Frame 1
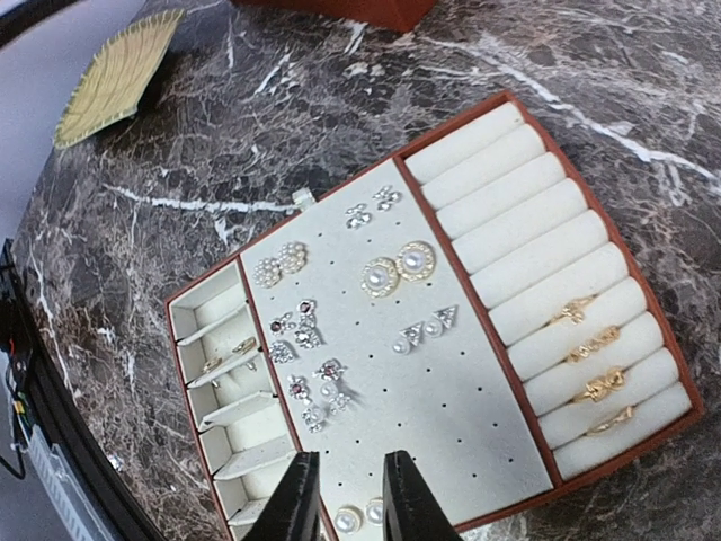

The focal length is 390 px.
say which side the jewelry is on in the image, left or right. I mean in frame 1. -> right
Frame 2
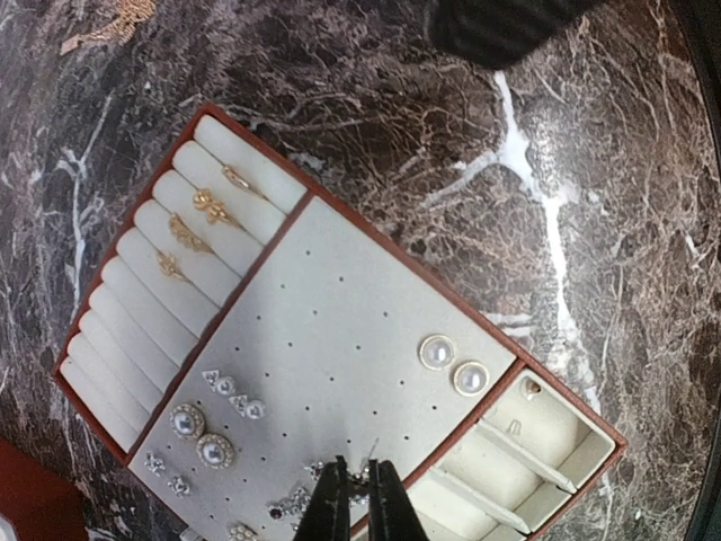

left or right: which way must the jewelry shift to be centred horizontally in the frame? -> right
